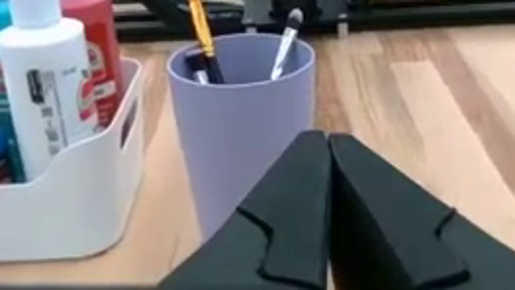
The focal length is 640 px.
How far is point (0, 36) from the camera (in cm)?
35.5
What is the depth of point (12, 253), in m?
0.38
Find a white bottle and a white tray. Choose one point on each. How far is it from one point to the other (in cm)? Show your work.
White bottle: at (42, 48), depth ≈ 34.9 cm
White tray: at (55, 216), depth ≈ 37.4 cm
Difference in the image plane ≈ 9.8 cm
Depth difference = 37.4 − 34.9 = 2.5 cm
Distance = √(difference in the image plane² + depth difference²) = √(9.8² + 2.5²) = 10.1 cm
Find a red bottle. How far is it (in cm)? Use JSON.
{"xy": [85, 0], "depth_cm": 41.6}
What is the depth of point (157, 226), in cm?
41.5
